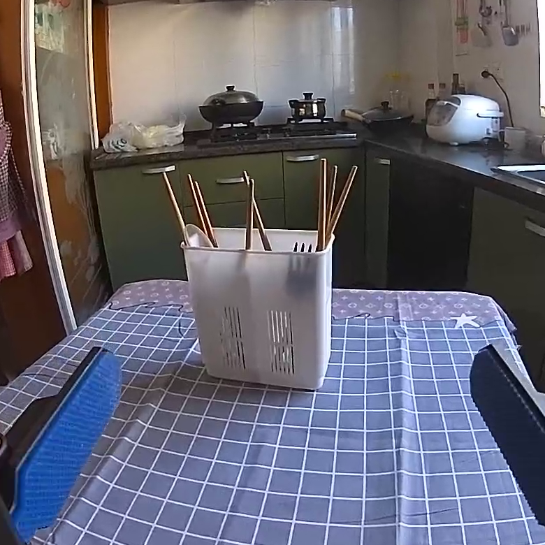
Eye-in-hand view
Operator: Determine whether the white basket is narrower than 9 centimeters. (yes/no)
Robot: no
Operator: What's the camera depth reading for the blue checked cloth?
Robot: 26.3 centimeters
